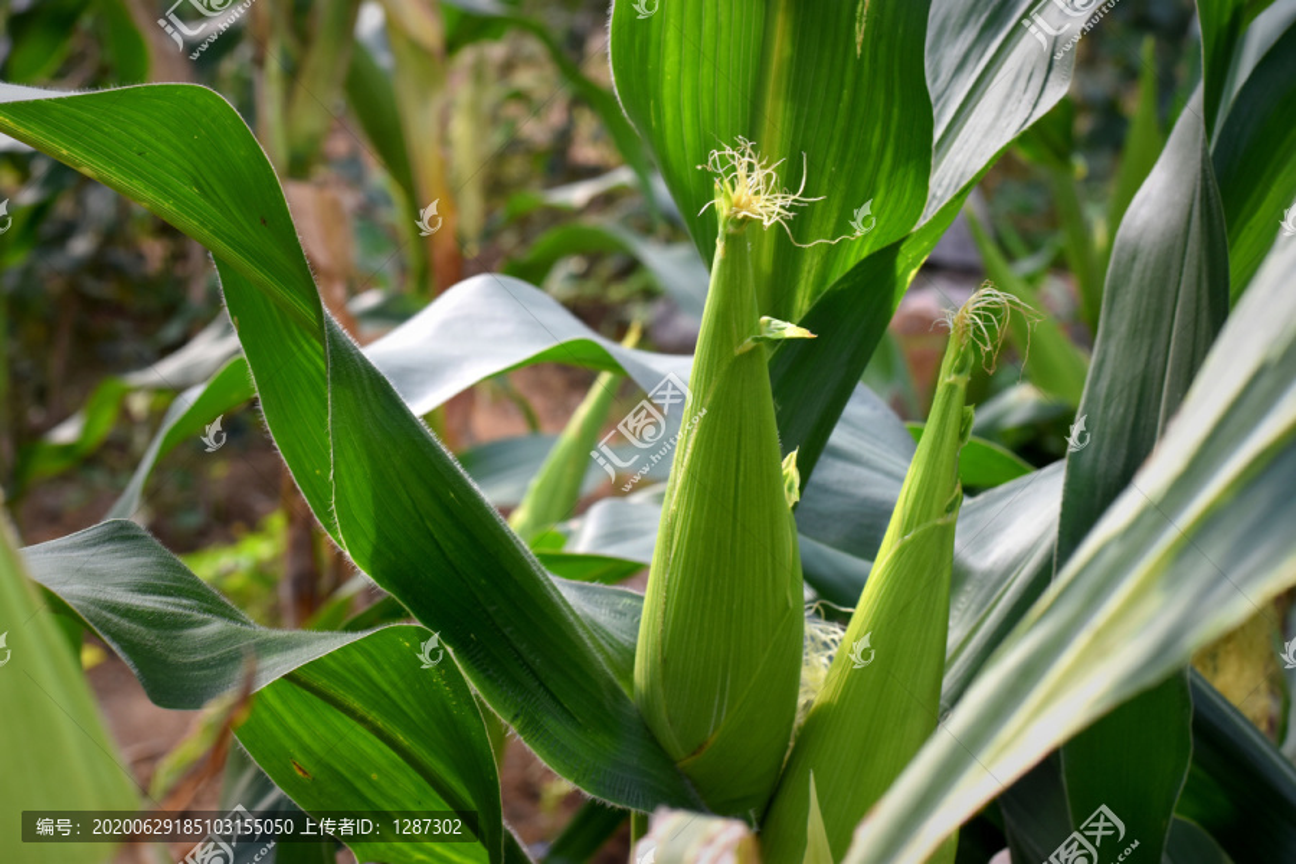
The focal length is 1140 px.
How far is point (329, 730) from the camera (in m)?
0.48
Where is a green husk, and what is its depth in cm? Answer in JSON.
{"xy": [726, 558], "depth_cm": 43.2}
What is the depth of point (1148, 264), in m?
0.50
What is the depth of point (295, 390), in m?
0.47
